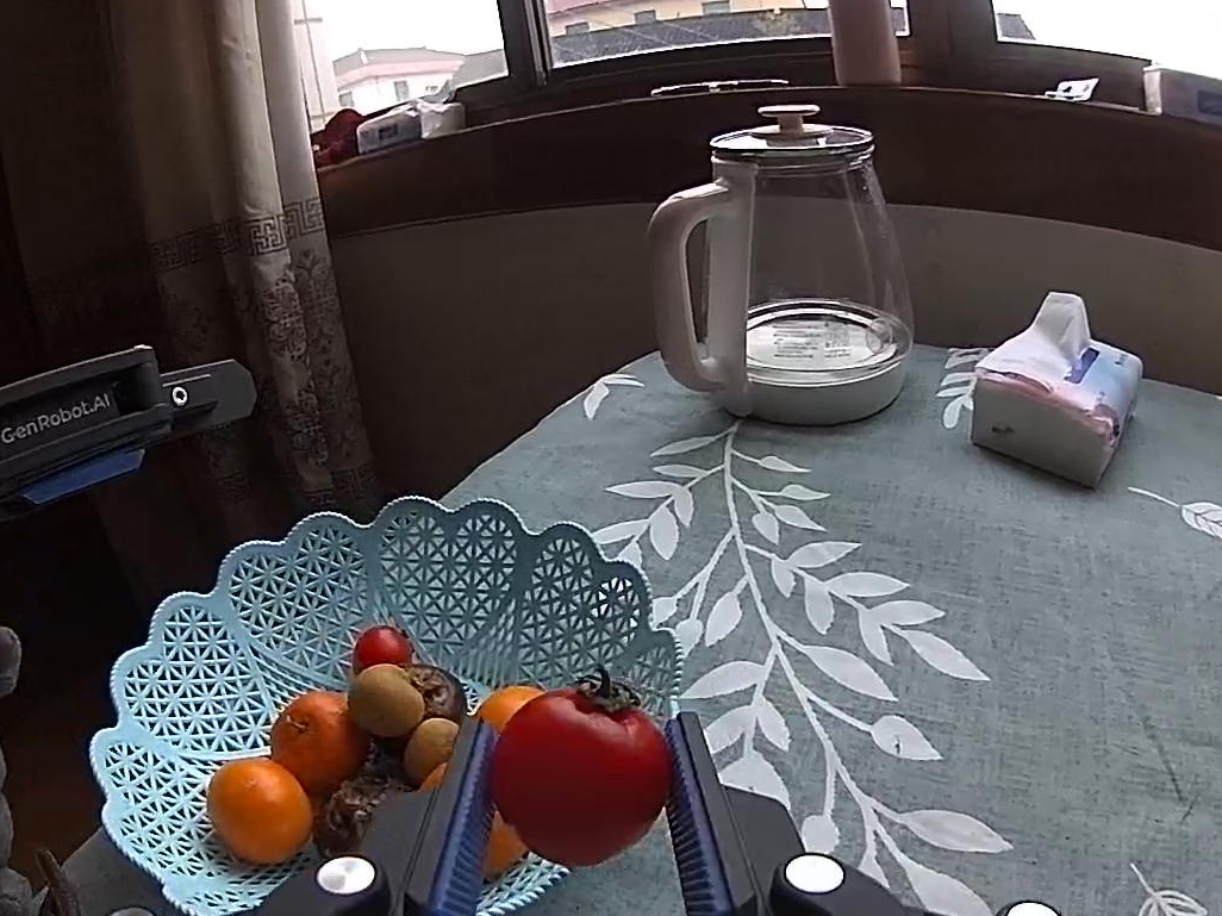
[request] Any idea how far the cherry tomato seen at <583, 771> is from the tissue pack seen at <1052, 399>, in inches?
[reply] 15.4
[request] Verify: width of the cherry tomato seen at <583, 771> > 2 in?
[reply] no
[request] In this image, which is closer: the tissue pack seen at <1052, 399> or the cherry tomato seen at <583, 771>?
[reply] cherry tomato
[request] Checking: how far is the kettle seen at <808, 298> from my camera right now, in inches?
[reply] 18.0
